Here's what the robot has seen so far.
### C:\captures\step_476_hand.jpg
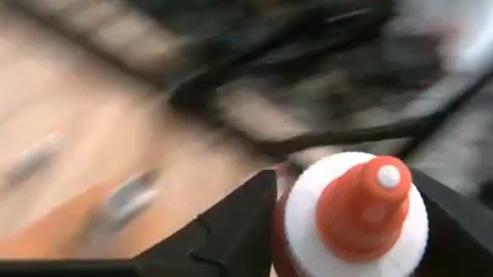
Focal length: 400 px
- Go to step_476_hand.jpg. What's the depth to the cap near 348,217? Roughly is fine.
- Around 3 inches.
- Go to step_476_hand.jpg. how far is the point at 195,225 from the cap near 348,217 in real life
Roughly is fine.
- Around 1 inch.
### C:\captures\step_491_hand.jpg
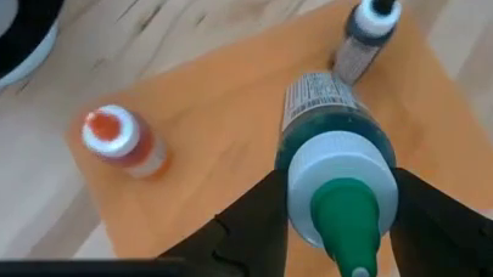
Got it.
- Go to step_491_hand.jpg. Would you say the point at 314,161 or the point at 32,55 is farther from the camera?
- The point at 32,55.
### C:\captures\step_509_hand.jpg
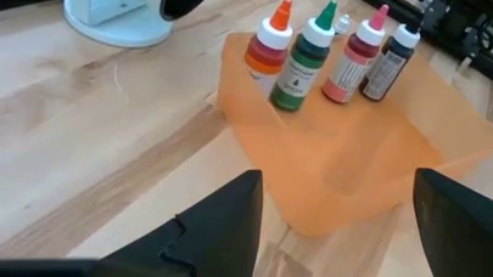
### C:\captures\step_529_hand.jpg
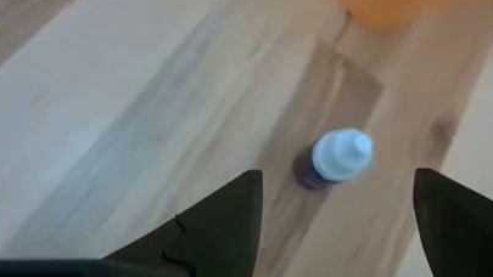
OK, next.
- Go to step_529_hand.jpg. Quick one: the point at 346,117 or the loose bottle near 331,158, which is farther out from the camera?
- The point at 346,117.
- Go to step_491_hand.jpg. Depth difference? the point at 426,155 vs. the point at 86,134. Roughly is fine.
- Around 4 inches.
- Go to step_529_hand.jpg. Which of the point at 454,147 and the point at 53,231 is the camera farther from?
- The point at 454,147.
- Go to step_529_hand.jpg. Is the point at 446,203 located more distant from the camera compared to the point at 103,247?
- No.
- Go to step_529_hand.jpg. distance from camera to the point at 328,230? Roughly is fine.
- Around 6 inches.
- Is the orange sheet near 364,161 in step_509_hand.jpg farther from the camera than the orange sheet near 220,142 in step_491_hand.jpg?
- Yes.
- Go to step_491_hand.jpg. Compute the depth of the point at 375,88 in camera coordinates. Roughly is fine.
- Around 13 inches.
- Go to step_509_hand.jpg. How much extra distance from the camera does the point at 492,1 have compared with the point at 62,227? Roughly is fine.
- Around 13 inches.
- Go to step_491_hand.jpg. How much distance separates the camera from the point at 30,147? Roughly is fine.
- Around 13 inches.
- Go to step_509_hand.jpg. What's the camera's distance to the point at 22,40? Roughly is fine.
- Around 15 inches.
